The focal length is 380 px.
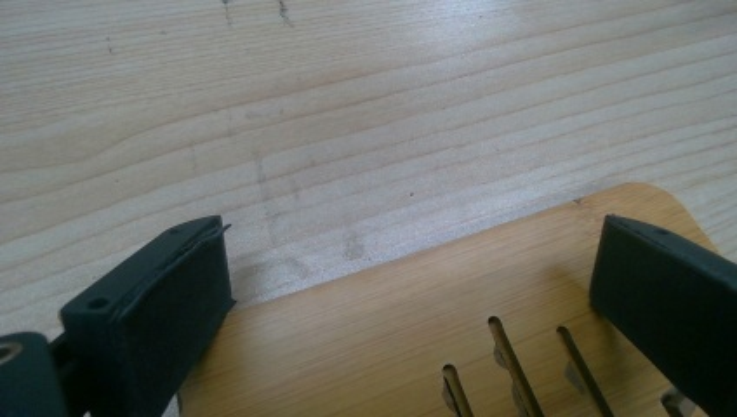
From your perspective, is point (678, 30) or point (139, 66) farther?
point (678, 30)

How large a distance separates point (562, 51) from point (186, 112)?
0.140 meters

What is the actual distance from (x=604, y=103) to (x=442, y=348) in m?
0.109

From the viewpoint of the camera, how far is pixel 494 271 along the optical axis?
0.324 ft

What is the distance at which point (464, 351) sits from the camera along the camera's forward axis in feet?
0.294

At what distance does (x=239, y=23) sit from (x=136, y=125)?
0.055 meters

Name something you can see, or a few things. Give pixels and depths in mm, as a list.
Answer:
- slotted wooden board [391,348]: 89 mm

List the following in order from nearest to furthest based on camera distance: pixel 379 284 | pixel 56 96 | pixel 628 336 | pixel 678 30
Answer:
pixel 628 336
pixel 379 284
pixel 56 96
pixel 678 30

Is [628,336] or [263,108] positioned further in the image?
[263,108]

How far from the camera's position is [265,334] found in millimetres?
89

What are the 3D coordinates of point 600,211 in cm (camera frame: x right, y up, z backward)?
(6.6, -0.1, -10.8)

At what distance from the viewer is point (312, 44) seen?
5.50 inches

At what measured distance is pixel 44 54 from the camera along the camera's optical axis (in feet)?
0.430

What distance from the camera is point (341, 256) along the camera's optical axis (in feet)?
0.352

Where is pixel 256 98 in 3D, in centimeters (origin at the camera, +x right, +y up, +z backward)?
(-3.8, 3.8, -12.8)

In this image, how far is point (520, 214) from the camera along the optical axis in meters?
0.116

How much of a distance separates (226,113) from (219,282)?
0.066 m

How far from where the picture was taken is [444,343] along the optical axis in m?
0.090
